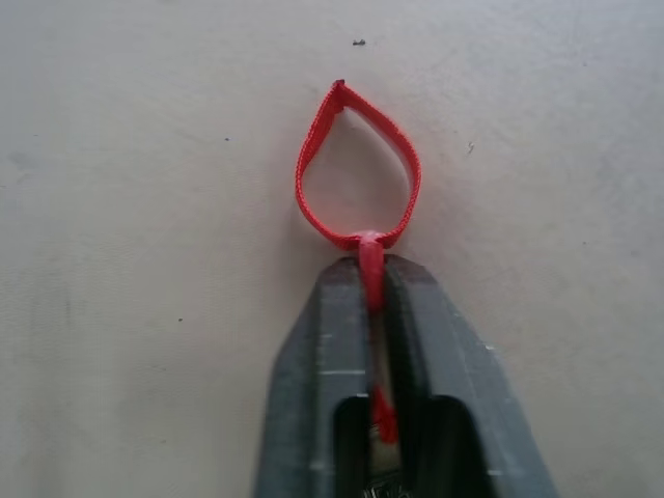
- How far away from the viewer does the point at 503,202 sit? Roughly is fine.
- 10 cm
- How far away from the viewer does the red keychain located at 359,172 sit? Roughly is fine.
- 11 cm
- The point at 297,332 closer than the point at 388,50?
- yes
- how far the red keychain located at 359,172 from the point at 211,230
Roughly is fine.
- 4 cm
